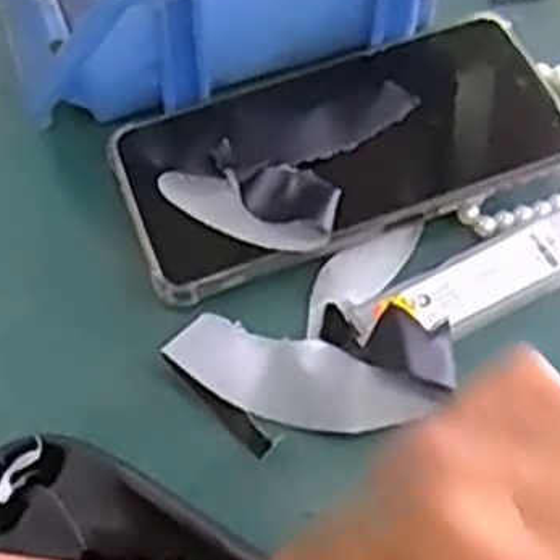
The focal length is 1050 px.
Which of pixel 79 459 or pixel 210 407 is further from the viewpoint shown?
pixel 210 407

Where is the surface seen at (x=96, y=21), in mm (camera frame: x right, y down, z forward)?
(-63, -89, 355)

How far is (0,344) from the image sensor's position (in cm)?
38.0

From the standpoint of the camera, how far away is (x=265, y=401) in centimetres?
35.0

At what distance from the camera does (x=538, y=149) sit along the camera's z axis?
0.389 meters

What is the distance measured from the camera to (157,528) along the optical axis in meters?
0.296

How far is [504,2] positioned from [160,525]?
27.4 cm

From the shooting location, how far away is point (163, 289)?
0.372 meters

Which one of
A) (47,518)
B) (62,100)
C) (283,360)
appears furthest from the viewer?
(62,100)

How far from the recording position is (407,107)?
0.396 meters

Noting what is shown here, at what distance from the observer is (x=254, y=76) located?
1.372 ft

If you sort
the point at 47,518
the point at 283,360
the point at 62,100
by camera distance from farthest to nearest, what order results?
the point at 62,100 > the point at 283,360 > the point at 47,518

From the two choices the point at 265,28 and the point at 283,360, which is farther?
the point at 265,28

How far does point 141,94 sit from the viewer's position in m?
0.402

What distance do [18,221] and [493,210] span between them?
181 mm

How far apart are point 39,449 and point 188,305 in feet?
0.276

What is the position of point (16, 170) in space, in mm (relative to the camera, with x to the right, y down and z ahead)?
(-104, -43, 409)

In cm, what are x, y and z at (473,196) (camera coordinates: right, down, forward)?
(7.2, -3.1, 38.9)

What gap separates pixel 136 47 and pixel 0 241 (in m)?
0.092

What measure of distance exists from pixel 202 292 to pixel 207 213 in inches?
1.19

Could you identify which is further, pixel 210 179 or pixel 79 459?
pixel 210 179

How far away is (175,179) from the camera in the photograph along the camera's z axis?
0.377 m

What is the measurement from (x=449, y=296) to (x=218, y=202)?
8.8cm
